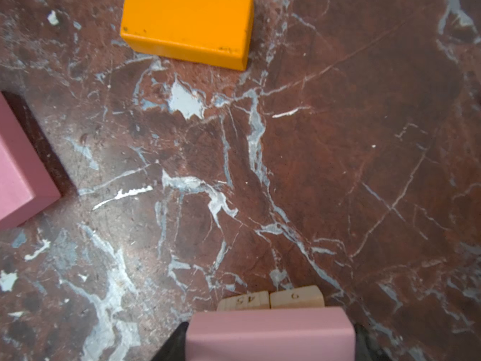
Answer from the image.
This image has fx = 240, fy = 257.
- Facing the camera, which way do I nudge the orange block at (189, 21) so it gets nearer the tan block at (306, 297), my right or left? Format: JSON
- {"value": "left"}
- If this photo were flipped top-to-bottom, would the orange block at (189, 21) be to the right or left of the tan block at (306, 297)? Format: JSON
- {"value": "left"}
